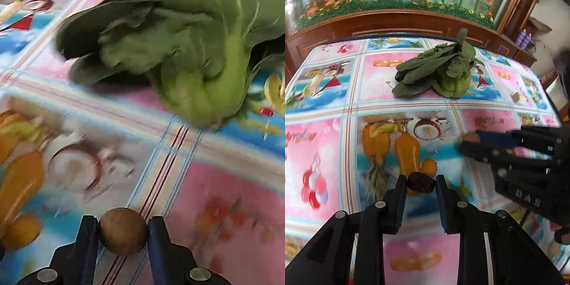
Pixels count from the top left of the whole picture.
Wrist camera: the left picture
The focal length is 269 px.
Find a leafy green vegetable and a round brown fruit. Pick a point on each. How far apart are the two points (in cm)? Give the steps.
Leafy green vegetable: at (201, 51), depth ≈ 10.4 cm
Round brown fruit: at (122, 236), depth ≈ 11.2 cm
Gap across the image ≈ 8.6 cm
Depth gap = 11.2 − 10.4 = 0.8 cm
Straight-line distance = √(gap across the image² + depth gap²) = √(8.6² + 0.8²) = 8.6 cm
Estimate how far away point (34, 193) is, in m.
0.150
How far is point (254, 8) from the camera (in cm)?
10.0
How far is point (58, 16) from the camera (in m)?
0.230
